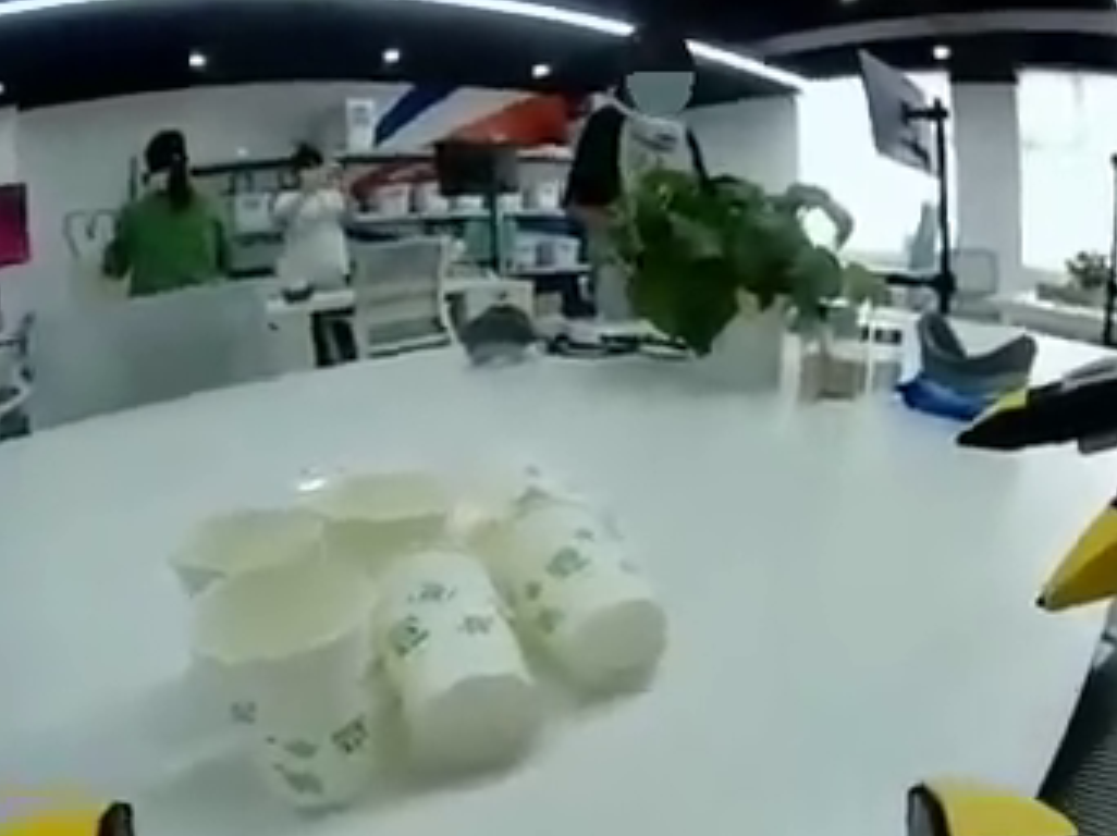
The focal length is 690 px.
Q: When handing tools across in bottom-to-top image order, which of the potted plant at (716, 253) or the white paper cup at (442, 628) passes over first? Return JSON.
A: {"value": "the white paper cup"}
Q: Which way, leftward or rightward in the camera's view, must the potted plant be slid to knock into the white paper cup? Return JSON.
A: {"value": "leftward"}
Q: Which direction, right or left, is a sideways-moving arm going if it passes over the potted plant before the white paper cup? Return JSON.
A: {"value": "left"}
Q: If the potted plant is ranked as less distant from the camera than the white paper cup, is that ranking correct or wrong? Return JSON.
A: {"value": "wrong"}
